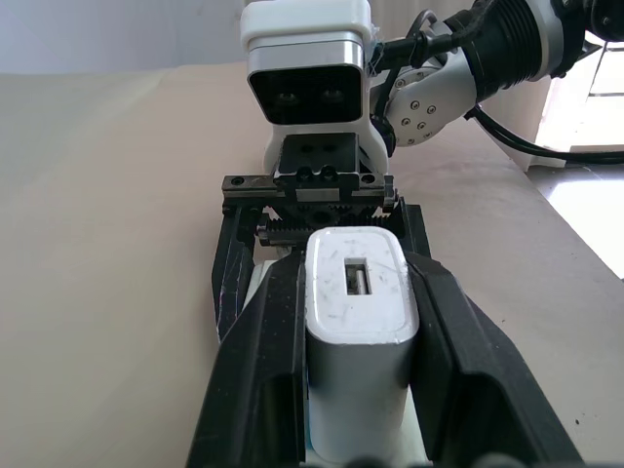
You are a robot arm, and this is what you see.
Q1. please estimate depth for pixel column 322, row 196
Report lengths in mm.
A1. 168 millimetres

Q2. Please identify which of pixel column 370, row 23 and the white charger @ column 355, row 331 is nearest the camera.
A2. The white charger @ column 355, row 331

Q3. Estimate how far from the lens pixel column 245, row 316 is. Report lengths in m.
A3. 0.072 metres

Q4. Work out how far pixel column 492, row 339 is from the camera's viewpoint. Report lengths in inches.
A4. 2.6 inches

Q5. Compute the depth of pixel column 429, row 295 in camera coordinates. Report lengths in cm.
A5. 7.5 centimetres

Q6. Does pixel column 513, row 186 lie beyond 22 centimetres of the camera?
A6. Yes

